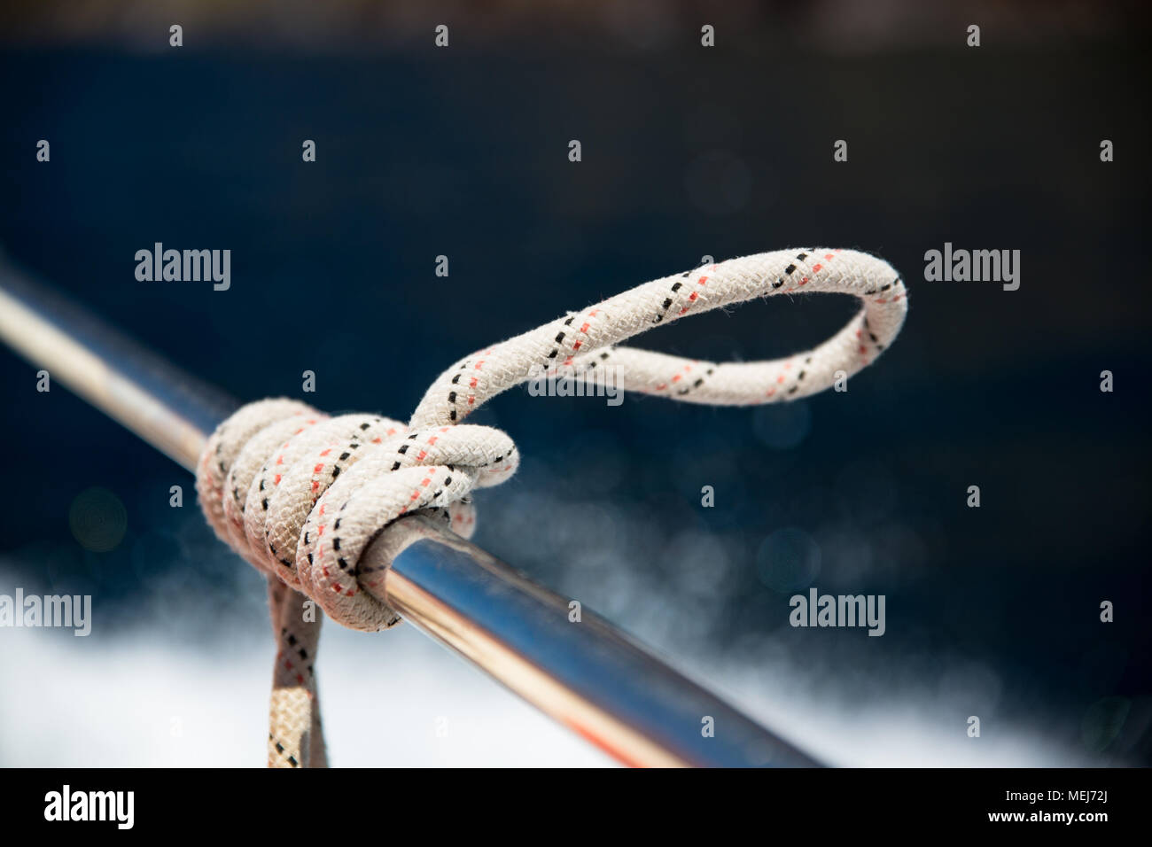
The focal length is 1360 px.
Give the depth of pixel (578, 718) relative to the camera. In cm, please.
=> 29
Check whether the distance from the camera to the knot at pixel (438, 461) exceeds 20 centimeters. Answer yes or no.
=> Yes.
Pixel (301, 716) is how far from the camera? In cm, please.
=> 36
How far into the scene is pixel (614, 685), counting from the camera? In cm, please.
=> 29
Let me know the depth of pixel (366, 573). In cm, please.
=> 32
